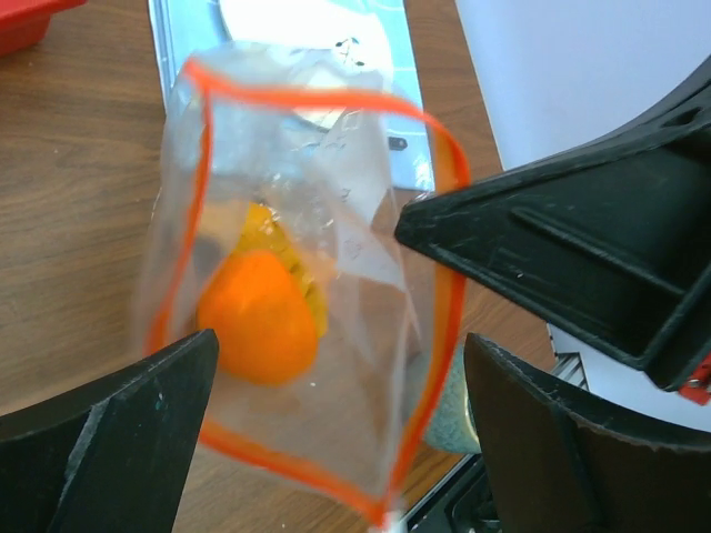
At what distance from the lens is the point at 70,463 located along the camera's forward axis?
0.238ft

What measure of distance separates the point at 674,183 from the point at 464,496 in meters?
0.448

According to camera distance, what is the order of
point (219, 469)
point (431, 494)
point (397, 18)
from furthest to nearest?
point (397, 18)
point (431, 494)
point (219, 469)

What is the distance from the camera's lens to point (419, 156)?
1.709 ft

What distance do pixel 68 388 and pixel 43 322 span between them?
0.043 m

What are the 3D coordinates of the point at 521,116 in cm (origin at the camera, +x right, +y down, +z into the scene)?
(25.4, -24.6, 68.8)

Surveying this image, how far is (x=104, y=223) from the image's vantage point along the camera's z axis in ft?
0.955

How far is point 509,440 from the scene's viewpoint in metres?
0.104

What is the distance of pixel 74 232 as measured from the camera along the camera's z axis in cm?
27.8

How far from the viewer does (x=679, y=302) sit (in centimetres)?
11.2

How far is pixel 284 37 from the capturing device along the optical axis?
40.9cm

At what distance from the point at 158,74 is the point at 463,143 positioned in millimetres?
404

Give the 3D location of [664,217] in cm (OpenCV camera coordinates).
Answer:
(8.3, -1.5, 11.8)

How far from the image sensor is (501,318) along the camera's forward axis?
0.597m

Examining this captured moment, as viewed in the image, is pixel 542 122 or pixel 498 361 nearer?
pixel 498 361

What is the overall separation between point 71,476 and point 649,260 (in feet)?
0.473

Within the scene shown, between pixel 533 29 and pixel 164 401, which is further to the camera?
pixel 533 29

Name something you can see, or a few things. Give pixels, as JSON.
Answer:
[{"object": "orange", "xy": [258, 317]}]
